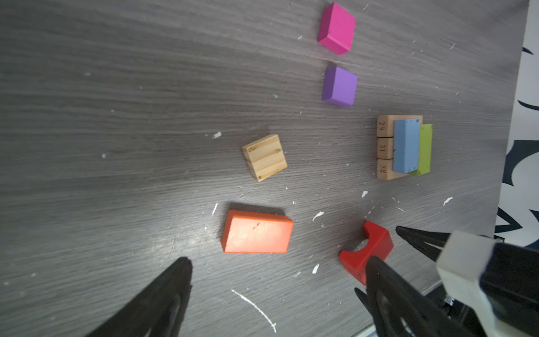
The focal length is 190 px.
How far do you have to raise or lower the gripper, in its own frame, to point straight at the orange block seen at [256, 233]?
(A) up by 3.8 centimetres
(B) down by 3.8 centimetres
B
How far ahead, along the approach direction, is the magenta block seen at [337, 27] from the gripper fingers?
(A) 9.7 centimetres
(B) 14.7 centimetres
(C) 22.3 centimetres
B
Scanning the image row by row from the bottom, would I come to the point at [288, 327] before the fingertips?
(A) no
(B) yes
B
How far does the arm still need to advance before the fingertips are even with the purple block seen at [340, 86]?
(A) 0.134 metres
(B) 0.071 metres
A
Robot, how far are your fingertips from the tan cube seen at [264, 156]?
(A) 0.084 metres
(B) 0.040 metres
A
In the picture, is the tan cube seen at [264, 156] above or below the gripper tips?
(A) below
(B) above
B
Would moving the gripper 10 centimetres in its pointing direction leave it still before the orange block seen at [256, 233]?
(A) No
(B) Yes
A
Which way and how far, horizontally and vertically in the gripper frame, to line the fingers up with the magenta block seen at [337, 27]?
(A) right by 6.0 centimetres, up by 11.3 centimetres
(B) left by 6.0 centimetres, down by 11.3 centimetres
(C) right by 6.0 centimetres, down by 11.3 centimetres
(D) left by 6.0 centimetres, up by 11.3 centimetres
A
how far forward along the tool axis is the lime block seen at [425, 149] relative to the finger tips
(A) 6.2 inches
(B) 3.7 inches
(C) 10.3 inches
A
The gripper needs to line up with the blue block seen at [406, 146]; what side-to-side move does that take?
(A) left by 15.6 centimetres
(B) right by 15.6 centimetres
B
